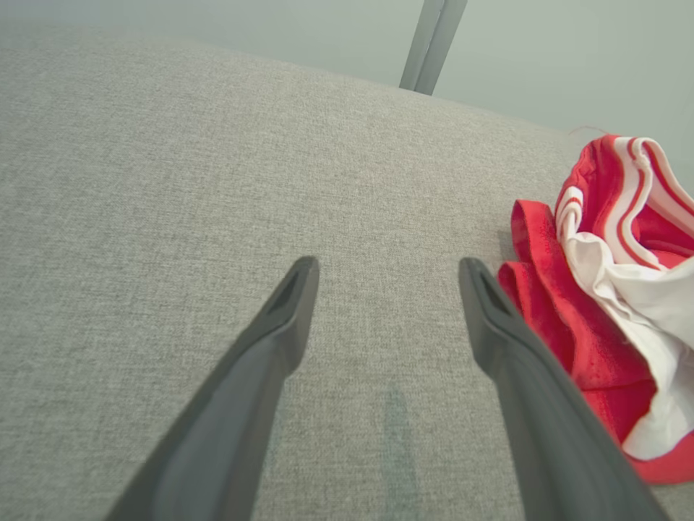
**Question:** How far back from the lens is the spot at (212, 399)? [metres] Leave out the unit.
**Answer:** 0.066

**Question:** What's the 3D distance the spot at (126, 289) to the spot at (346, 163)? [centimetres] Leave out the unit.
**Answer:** 14.6

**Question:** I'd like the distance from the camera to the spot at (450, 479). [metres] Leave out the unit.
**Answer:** 0.132

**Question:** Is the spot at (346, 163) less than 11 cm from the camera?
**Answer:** No.

